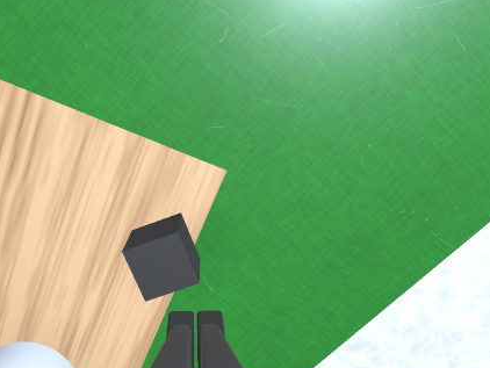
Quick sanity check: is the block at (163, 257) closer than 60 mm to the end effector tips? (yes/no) No
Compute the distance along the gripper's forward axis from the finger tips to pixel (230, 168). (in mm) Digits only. 162
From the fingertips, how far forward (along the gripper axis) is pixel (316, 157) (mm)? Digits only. 160
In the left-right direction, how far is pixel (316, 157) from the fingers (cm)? right by 8.2
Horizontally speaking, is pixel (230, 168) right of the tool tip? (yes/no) Yes
